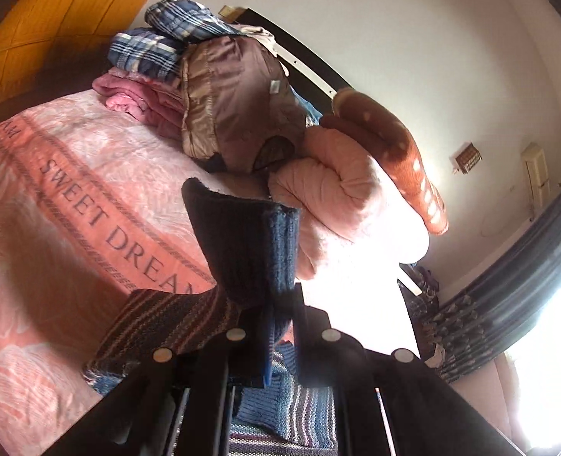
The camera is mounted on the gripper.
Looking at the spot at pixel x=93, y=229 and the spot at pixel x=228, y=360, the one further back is the spot at pixel x=93, y=229.
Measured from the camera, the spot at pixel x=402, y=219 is 57.5cm away.
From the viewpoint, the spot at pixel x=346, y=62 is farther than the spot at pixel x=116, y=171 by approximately 90.0cm.
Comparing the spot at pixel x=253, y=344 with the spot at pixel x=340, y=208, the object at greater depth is the spot at pixel x=340, y=208.
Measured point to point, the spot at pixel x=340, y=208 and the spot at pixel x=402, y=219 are 19.4cm apart.
